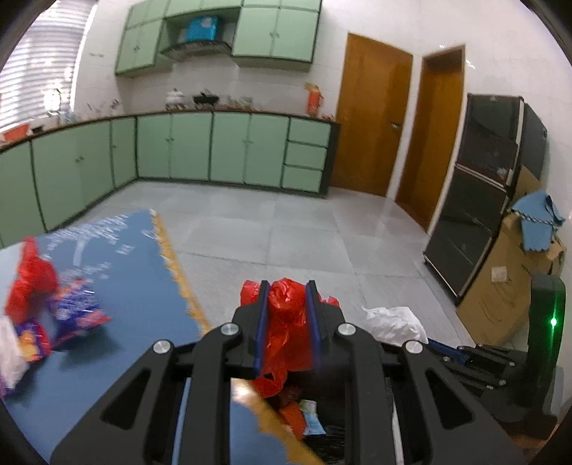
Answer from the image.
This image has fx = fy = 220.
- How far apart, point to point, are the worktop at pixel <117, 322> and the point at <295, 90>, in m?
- Around 2.64 metres
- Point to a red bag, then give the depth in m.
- <286, 322>, 0.11 metres
